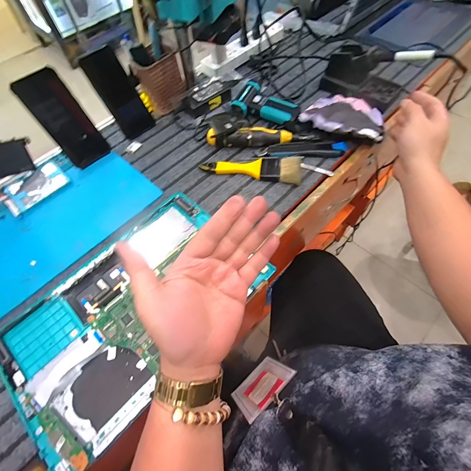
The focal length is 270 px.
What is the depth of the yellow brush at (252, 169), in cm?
49.9
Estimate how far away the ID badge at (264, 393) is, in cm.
43.0
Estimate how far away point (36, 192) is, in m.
0.506
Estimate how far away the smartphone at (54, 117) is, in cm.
49.9
